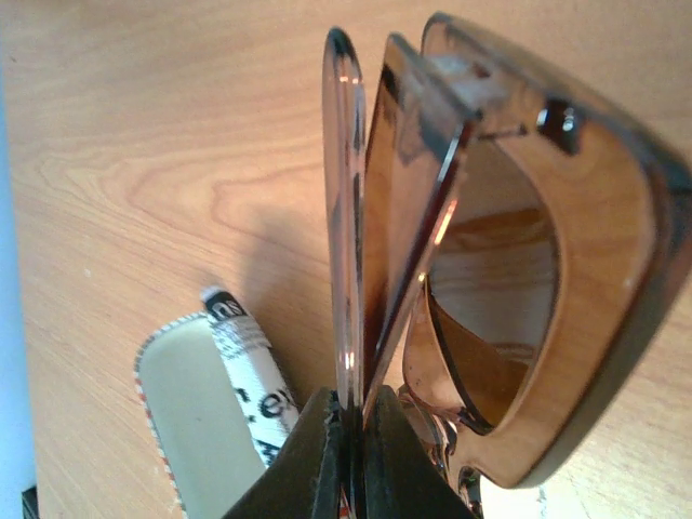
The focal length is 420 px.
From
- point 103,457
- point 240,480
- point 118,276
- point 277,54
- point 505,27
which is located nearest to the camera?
point 505,27

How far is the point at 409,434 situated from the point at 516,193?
10.0 centimetres

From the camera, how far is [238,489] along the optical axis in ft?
0.744

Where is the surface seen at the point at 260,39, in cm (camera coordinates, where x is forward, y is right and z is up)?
(20.9, -4.3, 10.8)

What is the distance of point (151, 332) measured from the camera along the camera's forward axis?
0.319 meters

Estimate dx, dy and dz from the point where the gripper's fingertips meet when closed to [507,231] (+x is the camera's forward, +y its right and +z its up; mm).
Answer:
(50, 54, 41)

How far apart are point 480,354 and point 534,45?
10.6 centimetres

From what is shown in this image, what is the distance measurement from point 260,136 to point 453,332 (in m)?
0.137

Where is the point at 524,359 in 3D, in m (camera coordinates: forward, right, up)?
(0.148, 0.063, -0.036)

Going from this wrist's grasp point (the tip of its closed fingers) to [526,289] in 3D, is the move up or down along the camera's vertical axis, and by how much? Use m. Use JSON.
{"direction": "up", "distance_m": 0.022}

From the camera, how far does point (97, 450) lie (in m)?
0.426

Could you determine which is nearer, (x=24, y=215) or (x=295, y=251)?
(x=295, y=251)

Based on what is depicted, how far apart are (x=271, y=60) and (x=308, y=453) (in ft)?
0.632

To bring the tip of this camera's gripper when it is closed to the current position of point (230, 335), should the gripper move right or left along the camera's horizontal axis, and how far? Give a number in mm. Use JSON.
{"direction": "left", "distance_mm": 50}

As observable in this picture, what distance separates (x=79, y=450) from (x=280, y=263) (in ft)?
1.362

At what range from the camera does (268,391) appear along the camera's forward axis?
176 millimetres

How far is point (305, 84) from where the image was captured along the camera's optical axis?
194mm

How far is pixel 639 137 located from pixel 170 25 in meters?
0.258

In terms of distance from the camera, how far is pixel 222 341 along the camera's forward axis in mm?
179

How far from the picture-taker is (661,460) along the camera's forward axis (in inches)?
4.90

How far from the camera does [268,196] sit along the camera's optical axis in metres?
0.219

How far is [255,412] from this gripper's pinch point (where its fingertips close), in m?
0.091

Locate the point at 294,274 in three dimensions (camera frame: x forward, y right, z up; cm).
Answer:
(21.4, -2.6, -0.8)

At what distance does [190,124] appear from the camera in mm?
255

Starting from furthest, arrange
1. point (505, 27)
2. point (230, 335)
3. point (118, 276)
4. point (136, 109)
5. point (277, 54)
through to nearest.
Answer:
point (118, 276)
point (136, 109)
point (277, 54)
point (230, 335)
point (505, 27)

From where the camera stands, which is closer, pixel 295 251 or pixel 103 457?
pixel 295 251

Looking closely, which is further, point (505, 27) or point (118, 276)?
point (118, 276)
